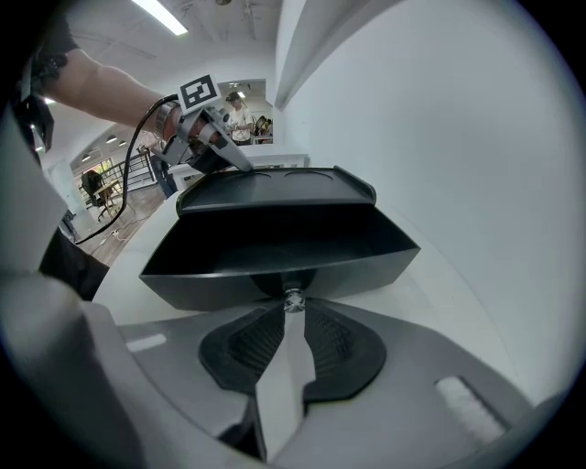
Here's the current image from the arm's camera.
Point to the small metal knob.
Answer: (x=293, y=300)
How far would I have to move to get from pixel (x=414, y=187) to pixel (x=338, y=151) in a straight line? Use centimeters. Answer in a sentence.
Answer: I get 40.4 cm.
